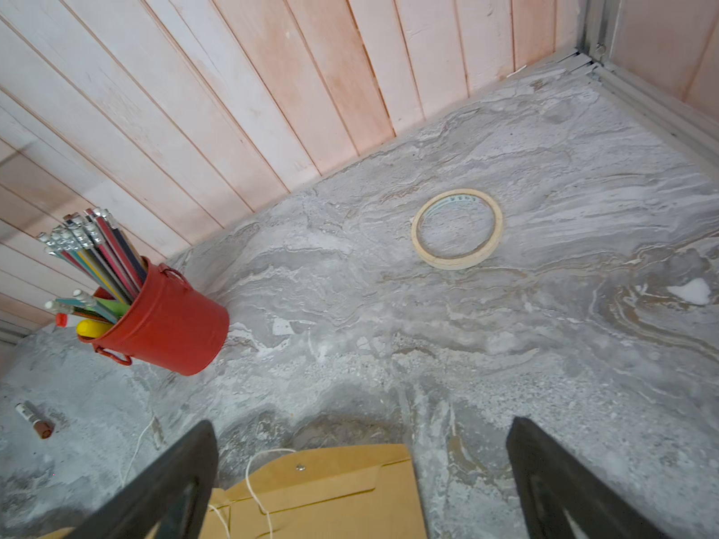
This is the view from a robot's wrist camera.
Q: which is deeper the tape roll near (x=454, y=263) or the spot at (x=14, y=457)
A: the spot at (x=14, y=457)
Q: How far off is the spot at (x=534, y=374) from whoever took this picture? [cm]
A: about 22.8 centimetres
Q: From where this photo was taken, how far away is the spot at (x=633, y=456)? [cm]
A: about 18.4 centimetres
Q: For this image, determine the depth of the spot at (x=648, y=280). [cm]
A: about 22.6 centimetres
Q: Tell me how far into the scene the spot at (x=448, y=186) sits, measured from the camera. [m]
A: about 0.366 metres
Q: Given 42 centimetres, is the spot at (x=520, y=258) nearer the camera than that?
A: yes
